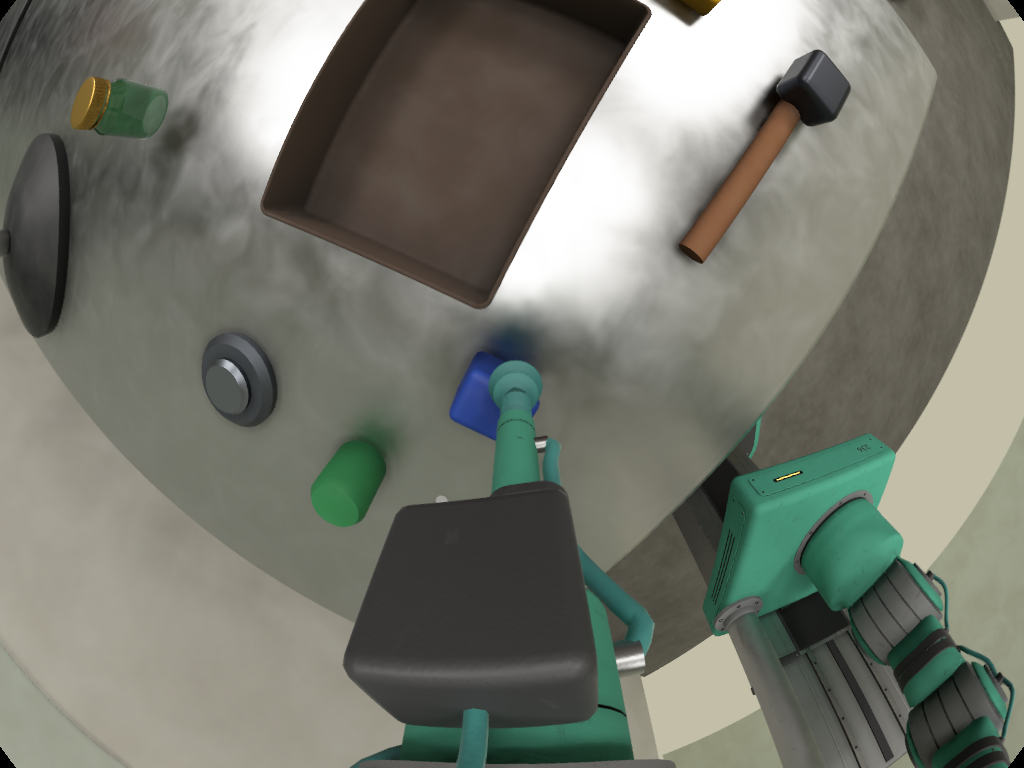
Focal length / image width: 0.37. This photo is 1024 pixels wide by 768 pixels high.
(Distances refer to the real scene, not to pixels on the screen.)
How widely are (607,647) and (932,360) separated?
262.0 centimetres

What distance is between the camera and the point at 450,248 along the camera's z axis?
0.791 ft

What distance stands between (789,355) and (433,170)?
0.324m

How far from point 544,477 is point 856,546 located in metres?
0.521

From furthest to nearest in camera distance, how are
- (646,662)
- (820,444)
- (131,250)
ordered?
(646,662) > (820,444) > (131,250)

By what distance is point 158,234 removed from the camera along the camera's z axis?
229 mm

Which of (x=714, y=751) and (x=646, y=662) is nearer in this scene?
(x=646, y=662)

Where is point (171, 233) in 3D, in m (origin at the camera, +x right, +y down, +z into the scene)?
(-0.317, -0.140, 0.231)

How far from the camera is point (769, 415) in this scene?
4.217ft

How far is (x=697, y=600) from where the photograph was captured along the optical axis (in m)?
1.709

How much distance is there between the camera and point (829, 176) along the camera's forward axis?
211mm

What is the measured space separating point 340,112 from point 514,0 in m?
0.150

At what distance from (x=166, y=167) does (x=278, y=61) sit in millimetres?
150

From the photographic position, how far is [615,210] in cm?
23.6

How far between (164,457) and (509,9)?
1.888 feet

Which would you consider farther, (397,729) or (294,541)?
(397,729)

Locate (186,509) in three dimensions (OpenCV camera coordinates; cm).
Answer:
(-43.2, 16.6, 35.1)

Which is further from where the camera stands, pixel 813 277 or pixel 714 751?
pixel 714 751

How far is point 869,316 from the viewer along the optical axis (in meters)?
1.116

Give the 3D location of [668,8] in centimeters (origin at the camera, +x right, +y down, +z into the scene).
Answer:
(12.1, -29.0, 16.9)

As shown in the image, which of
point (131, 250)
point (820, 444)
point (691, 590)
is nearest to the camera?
point (131, 250)

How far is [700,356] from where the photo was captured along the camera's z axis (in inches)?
10.76

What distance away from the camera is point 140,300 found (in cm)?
25.2
